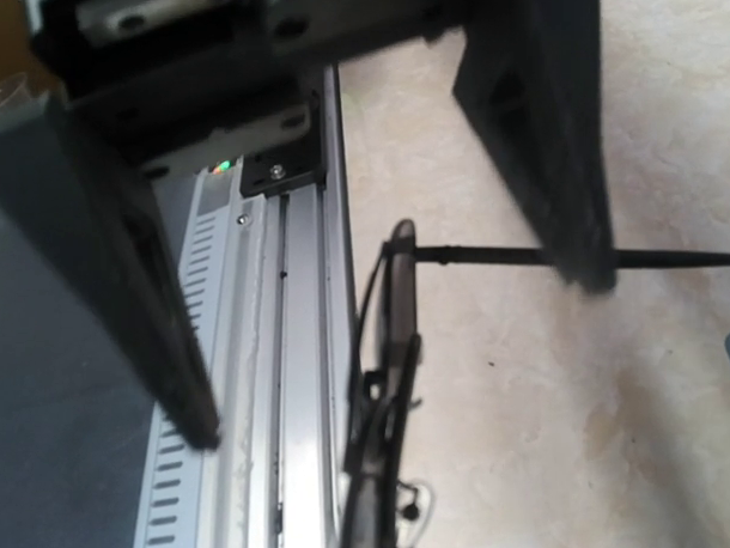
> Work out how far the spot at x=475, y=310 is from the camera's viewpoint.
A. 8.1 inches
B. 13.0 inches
B
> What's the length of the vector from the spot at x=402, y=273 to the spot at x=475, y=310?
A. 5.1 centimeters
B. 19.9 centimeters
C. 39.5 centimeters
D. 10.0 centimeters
B
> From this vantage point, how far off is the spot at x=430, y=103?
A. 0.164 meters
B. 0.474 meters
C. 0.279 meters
B
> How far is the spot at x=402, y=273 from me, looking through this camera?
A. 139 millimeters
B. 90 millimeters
A
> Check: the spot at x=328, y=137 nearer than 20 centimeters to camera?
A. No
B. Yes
A
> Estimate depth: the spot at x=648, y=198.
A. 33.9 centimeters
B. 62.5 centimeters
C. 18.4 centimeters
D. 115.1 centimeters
A
